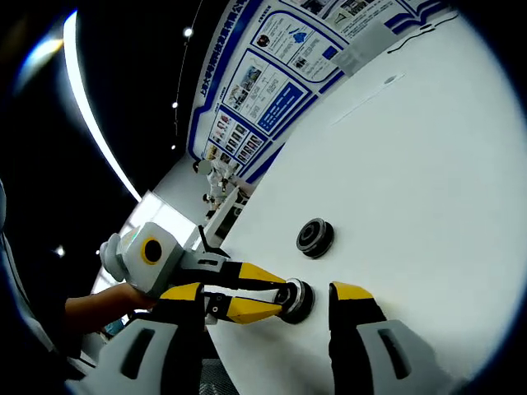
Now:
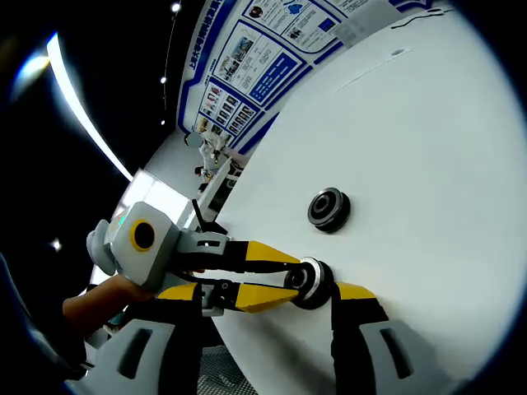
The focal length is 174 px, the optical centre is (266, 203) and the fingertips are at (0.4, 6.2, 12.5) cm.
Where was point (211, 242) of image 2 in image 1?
[210, 261]
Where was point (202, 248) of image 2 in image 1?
[202, 266]
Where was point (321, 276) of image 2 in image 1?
[302, 295]
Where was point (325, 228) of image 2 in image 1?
[311, 253]
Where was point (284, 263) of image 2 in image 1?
[271, 283]
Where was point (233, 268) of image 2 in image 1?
[228, 285]
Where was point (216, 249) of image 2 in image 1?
[214, 267]
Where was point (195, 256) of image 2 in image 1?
[195, 272]
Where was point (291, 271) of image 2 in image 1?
[279, 290]
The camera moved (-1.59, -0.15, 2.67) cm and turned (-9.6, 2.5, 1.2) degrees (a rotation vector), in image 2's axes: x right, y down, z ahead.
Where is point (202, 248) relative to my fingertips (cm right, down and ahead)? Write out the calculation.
Same point in image 1: (202, 266)
Lens distortion: too large to triangulate
Depth by eye ≈ 15.4 cm
Right of the camera ≈ -6.1 cm
Down from the camera ≈ 4.3 cm
From the fingertips = (right, down, depth) − fingertips = (-6.1, 4.3, 15.4) − (0.4, 6.2, 12.5) = (-6.5, -1.9, 2.9) cm
Is that point where the fingertips would close? no
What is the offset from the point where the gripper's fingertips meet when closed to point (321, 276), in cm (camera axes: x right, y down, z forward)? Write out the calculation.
Same point in image 1: (302, 295)
Lens distortion: noticeable, but triangulation still works here
Without the rotation = (302, 295) rotated by (9.6, -2.5, -1.2) degrees = (293, 259)
Disparity in x = 293 − 321 = -28 px
Pixels from centre = 293 − 266 = 27 px
Depth = (focal length × move right − pixels from centre × move ahead) ÷ disparity = (174 × (-1.59) − 27 × 2.67) ÷ (-28) = (-276.66 − 72.09) ÷ (-28) = -348.75 ÷ (-28) = 12.5 cm
Right of the camera ≈ 4.3 cm
Down from the camera ≈ 5.8 cm
From the fingertips = (right, down, depth) − fingertips = (4.3, 5.8, 12.5) − (0.4, 6.2, 12.5) = (3.9, -0.4, 0.0) cm
Is that point where the fingertips would close? maybe
